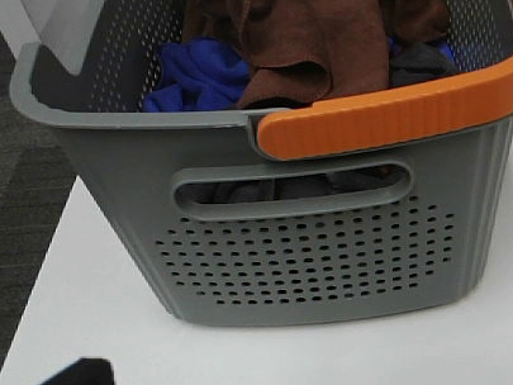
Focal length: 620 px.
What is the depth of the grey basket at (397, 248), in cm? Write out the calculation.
Real span: about 29.2 cm
Edges: (19, 59), (476, 280)
Apparent span = sqrt((476 - 19)^2 + (280 - 59)^2) = 508 px
Distance from the camera = focal length * real span / apparent span = 620 * 29.2 / 508 = 35.6 cm
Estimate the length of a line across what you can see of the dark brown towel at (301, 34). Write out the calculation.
Real span: about 22.6 cm
Edges: (183, 34), (445, 34)
Apparent span = 445 - 183 = 262 px
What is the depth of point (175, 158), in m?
0.297
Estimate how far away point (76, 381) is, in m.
0.104
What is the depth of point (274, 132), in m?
0.275
